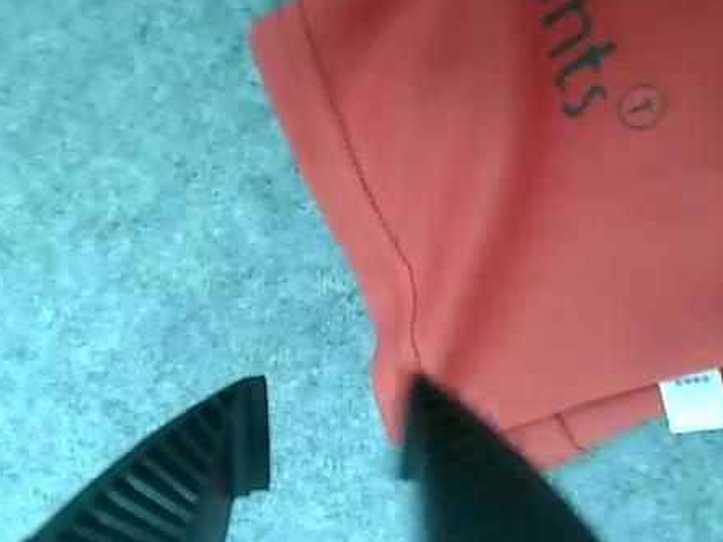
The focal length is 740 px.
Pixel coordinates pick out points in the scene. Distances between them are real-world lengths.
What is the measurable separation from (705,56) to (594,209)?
4.7 centimetres

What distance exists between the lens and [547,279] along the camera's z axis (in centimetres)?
21.8

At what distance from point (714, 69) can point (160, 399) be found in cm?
19.9

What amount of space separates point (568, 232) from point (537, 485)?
0.125 metres

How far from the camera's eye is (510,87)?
0.666 ft

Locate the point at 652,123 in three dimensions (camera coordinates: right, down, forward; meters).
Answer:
(0.077, -0.039, 0.201)

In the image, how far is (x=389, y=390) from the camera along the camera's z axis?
0.237 metres

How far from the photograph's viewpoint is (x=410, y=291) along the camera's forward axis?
22.5 centimetres

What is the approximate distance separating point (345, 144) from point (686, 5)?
9.5 centimetres

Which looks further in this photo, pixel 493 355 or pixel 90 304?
pixel 90 304

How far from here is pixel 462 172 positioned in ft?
0.695

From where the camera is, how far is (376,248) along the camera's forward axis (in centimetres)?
22.5

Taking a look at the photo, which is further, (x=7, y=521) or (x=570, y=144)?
(x=7, y=521)

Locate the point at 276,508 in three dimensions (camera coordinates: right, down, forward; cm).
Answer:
(-3.1, 8.5, 26.3)

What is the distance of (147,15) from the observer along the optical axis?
0.220 m

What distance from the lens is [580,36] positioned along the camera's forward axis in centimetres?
19.7

